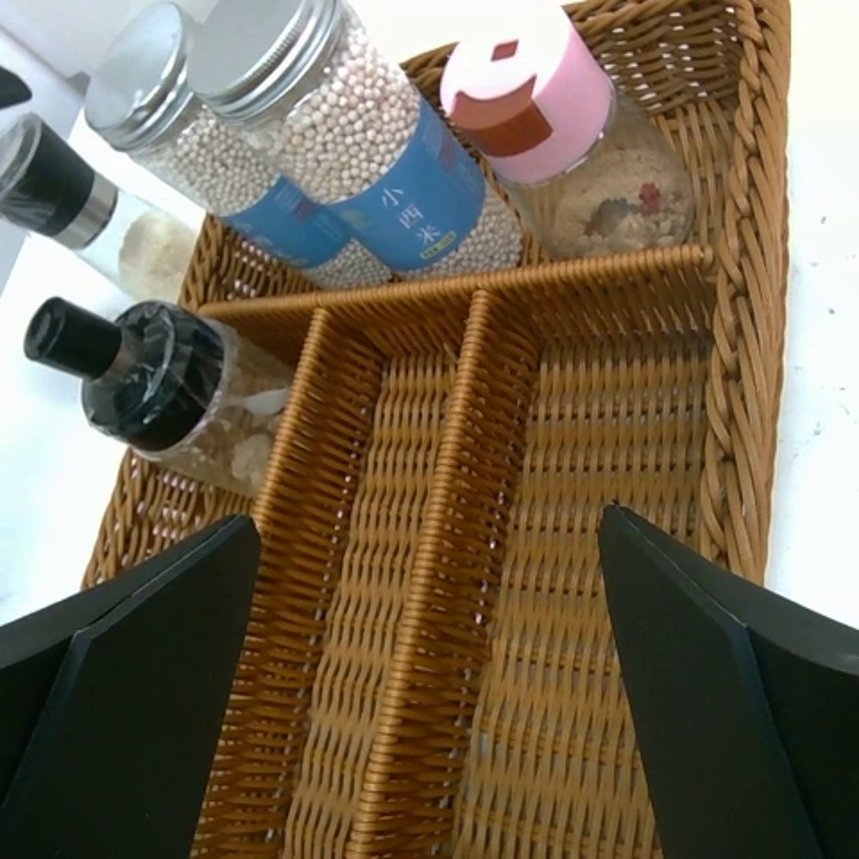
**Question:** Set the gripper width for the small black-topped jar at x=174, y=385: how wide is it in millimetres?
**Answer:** ~56 mm.

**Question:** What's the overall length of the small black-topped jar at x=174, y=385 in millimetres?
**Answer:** ~100 mm.

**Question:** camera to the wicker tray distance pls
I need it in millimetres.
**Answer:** ~240 mm.

